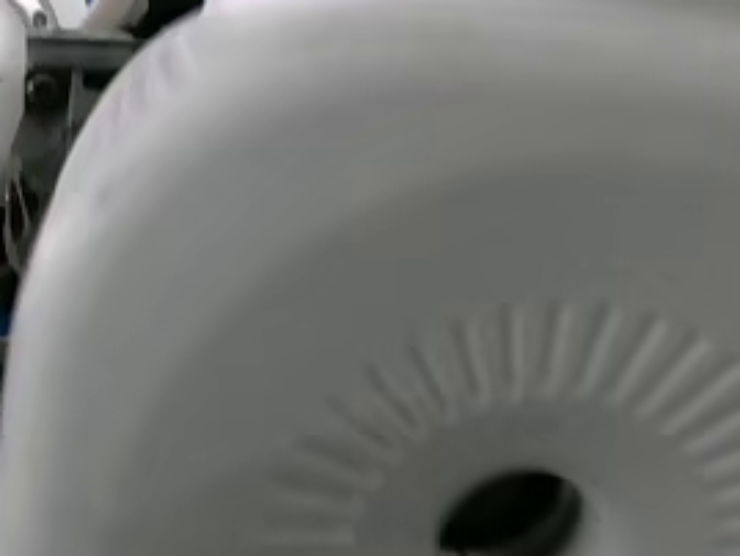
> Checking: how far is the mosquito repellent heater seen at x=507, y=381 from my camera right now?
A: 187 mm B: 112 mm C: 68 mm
C
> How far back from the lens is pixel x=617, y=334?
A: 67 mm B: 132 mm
A
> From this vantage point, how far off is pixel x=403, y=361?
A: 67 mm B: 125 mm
A
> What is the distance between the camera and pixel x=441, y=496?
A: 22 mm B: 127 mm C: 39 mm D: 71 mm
D
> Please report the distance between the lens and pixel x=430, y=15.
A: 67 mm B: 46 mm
A
